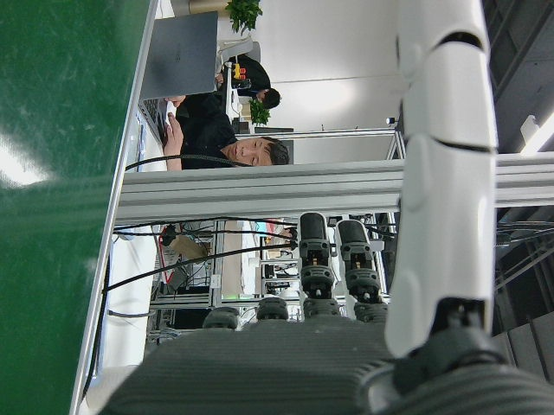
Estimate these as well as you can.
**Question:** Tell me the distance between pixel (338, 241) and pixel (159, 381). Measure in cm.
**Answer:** about 18.4cm

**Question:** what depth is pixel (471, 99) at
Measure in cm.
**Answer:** about 9.9cm

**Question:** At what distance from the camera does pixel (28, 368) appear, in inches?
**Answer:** about 8.9in

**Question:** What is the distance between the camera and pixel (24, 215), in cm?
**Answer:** about 22.7cm

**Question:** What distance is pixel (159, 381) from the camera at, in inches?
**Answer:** about 3.8in

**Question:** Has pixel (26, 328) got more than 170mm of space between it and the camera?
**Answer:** yes

